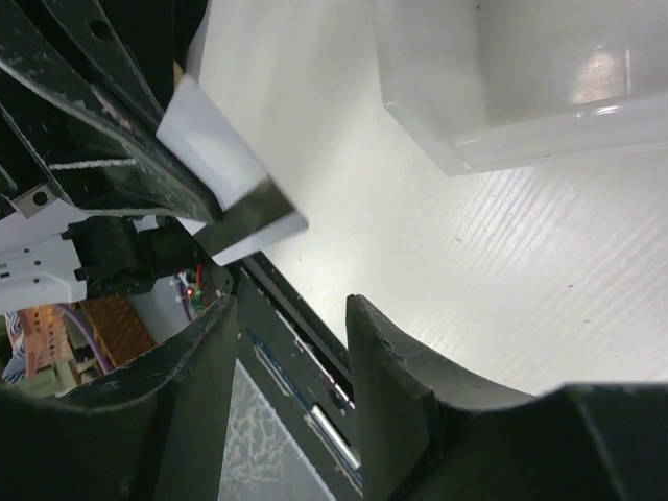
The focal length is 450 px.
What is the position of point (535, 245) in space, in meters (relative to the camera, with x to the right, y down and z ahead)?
(0.114, -0.003, 0.266)

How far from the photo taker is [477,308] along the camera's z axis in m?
0.302

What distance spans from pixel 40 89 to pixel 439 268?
252 mm

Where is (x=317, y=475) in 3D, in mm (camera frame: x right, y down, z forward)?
(-18, 237, 472)

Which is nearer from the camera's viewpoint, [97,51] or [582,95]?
[97,51]

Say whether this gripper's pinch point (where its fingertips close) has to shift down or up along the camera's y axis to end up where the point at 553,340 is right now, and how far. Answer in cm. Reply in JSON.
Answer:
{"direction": "down", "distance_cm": 3.5}

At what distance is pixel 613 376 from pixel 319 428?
280mm

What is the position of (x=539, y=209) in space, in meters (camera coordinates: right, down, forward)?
(0.113, -0.023, 0.261)

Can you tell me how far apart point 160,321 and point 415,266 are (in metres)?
0.516

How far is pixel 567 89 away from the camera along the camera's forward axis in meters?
0.238

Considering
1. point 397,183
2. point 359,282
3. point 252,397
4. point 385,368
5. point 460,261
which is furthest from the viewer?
point 252,397

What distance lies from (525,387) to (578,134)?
0.162 meters

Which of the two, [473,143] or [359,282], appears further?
[359,282]

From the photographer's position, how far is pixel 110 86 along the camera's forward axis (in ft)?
0.509

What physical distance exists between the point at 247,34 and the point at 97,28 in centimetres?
27.5

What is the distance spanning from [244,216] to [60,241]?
380 mm

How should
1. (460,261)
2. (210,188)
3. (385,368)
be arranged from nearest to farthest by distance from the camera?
(385,368) → (210,188) → (460,261)

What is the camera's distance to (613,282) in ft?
0.796

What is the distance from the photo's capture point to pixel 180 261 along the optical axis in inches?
20.78

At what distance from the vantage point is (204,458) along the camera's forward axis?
90mm

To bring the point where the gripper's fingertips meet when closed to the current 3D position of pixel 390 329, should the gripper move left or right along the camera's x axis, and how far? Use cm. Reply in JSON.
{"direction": "right", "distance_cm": 2.8}

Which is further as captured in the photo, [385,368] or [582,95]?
[582,95]

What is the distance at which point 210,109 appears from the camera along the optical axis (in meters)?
0.128

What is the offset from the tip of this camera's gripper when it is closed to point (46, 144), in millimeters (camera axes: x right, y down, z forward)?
(-101, -60, 23)

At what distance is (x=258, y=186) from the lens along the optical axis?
0.138m

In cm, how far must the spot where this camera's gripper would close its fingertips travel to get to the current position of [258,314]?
35.5

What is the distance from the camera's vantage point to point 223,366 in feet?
0.374
